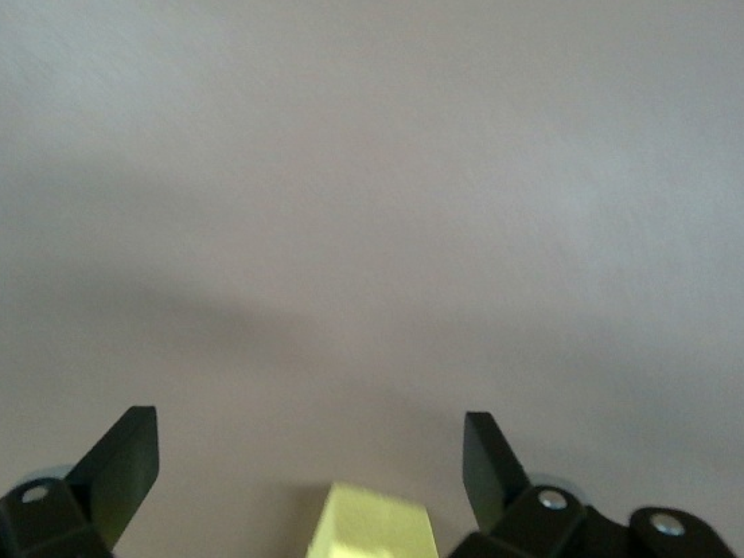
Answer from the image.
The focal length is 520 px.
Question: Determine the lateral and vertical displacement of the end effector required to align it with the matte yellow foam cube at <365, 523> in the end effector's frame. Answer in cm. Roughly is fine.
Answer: right by 2, down by 10

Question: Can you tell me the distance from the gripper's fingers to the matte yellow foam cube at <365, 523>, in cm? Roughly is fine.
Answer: 16

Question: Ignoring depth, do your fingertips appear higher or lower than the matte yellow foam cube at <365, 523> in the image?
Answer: higher

